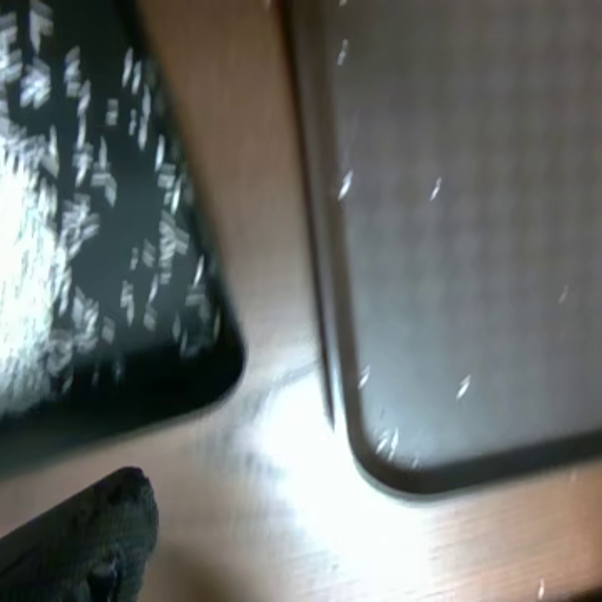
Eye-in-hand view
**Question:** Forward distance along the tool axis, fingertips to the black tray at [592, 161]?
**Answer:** I'd say 7.5 inches.

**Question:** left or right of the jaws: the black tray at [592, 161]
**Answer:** Right, as far as I can tell.

